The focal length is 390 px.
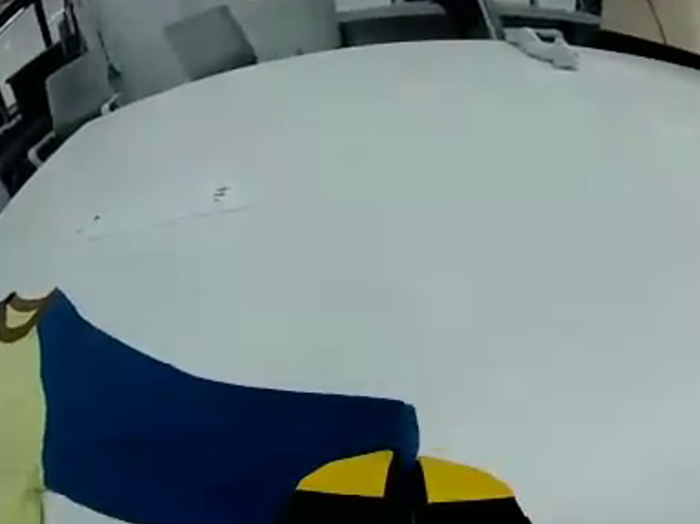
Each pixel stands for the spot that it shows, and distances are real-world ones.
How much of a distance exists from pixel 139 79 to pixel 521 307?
2.590 m

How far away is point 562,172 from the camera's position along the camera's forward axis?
339 millimetres

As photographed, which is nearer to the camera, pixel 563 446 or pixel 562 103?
pixel 563 446

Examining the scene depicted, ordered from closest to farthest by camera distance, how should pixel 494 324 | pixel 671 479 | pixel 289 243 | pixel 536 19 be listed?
pixel 671 479 < pixel 494 324 < pixel 289 243 < pixel 536 19

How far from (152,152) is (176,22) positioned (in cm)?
146.7

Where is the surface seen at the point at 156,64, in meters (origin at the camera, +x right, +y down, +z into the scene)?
(-1.238, -1.225, 1.961)

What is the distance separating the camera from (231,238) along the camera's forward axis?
1.123 feet

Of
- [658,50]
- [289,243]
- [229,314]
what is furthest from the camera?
[658,50]

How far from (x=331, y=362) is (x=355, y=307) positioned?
0.045m

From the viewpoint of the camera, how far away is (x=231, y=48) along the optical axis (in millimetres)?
1734

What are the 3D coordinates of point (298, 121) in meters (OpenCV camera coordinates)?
(-0.074, -0.195, 0.509)

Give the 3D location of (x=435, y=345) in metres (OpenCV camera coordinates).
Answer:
(0.052, 0.052, 0.229)

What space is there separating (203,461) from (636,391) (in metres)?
0.257

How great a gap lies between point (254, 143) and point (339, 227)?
235mm

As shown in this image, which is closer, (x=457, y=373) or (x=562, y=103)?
(x=457, y=373)

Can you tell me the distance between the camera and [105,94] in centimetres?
175.0

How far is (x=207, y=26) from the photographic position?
1615 millimetres

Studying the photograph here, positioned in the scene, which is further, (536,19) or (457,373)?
(536,19)

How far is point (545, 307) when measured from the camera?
23.2 cm

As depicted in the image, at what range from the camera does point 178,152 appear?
52.2 cm

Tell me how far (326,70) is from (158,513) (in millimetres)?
734

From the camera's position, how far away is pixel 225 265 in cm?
31.6

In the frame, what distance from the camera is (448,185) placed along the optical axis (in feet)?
1.134
